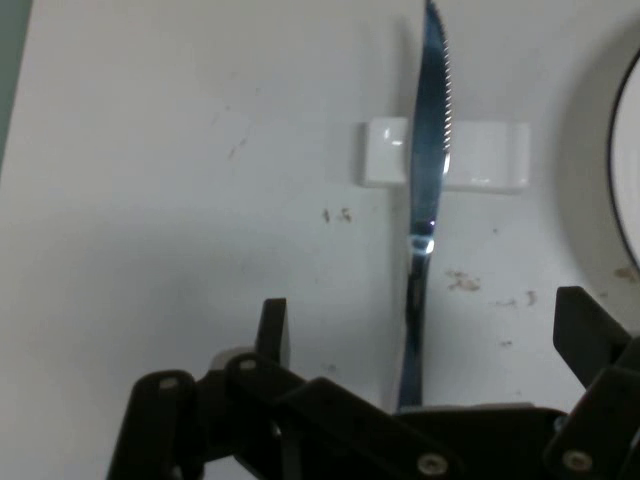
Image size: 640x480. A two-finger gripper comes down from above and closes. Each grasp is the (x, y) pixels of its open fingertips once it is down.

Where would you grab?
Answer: [[355, 124], [540, 182]]

